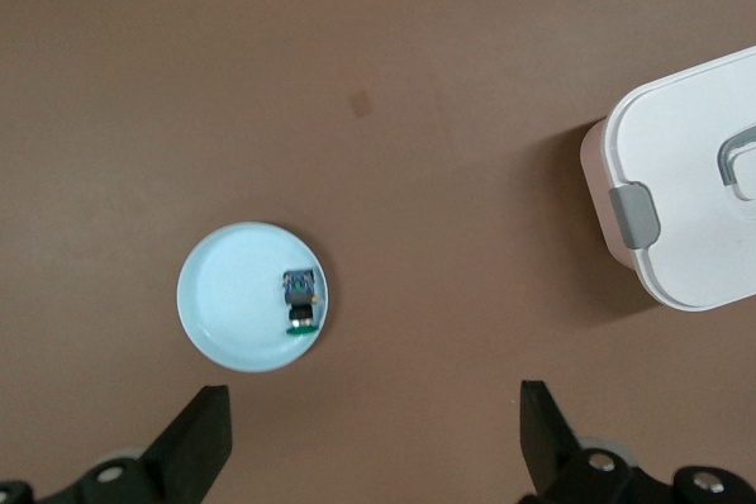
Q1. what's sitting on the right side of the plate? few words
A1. a small toy figurine

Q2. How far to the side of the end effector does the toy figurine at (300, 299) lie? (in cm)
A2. left by 12.1

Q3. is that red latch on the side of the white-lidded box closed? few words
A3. The latch is grey, not red.

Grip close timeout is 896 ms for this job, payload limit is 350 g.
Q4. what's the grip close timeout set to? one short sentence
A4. The grip close timeout is 896 ms.

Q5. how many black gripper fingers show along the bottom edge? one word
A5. Two

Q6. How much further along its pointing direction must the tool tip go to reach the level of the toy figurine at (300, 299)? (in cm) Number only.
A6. 42.2

